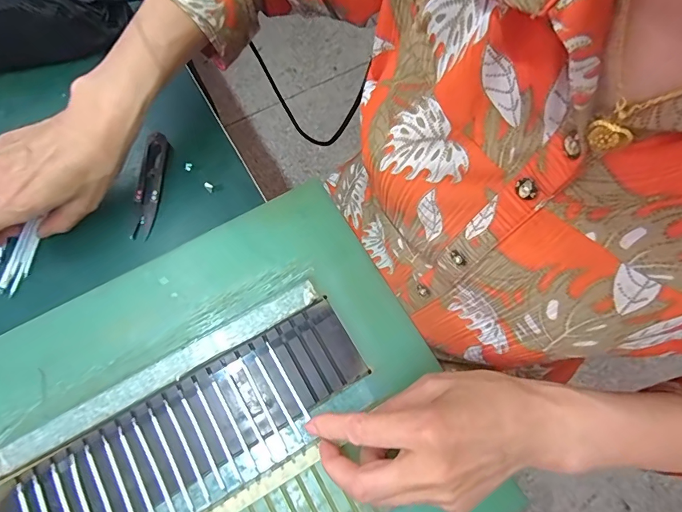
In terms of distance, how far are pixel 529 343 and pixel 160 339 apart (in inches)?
10.52

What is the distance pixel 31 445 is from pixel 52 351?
2.58 inches

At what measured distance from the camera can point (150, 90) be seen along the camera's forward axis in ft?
1.026

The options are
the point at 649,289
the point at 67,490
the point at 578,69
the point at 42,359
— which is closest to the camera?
the point at 578,69

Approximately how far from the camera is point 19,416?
0.292 metres

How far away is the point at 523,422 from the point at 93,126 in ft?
1.147

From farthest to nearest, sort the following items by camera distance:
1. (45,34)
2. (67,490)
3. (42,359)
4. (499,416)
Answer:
(45,34) → (42,359) → (67,490) → (499,416)

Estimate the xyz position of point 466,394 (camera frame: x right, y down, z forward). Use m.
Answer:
(0.074, 0.082, 0.248)

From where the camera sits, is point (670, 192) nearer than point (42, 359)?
Yes

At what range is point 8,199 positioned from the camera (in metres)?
0.281

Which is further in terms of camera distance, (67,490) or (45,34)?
(45,34)

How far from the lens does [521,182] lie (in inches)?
9.05

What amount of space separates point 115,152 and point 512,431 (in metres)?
0.331

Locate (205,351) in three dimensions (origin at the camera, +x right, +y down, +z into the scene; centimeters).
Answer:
(-10.5, 7.3, 31.5)

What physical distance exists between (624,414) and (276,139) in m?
1.177

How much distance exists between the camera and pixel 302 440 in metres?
0.295

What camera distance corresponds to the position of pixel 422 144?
26.8 centimetres

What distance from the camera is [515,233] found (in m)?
0.248

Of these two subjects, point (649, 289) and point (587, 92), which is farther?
point (649, 289)

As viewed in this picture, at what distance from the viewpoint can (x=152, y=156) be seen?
37.3 centimetres

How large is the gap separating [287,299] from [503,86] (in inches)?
8.33

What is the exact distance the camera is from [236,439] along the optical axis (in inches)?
11.62

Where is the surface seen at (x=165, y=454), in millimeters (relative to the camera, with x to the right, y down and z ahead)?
(-125, 141, 290)
